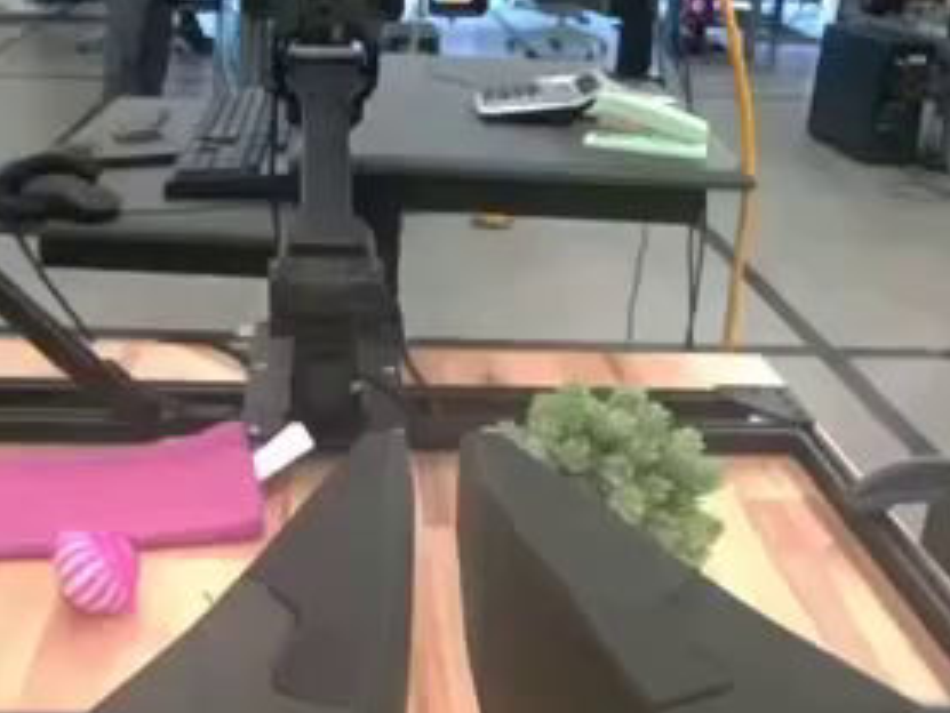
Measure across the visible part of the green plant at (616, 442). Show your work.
Actual span ≈ 10.3 cm
Endpoints: (550, 395), (706, 507)
Span in the image = √((706 - 550)² + (507 - 395)²) = 192 px
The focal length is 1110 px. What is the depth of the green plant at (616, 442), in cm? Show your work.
Distance = focal length · actual span / span in the image = 1110 · 10.3 / 192 = 59.5 cm
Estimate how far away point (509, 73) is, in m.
1.386
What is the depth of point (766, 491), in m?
0.800
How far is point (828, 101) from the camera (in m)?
4.870
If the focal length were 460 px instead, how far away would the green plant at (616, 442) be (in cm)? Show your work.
Distance = focal length · actual span / span in the image = 460 · 10.3 / 192 = 24.7 cm
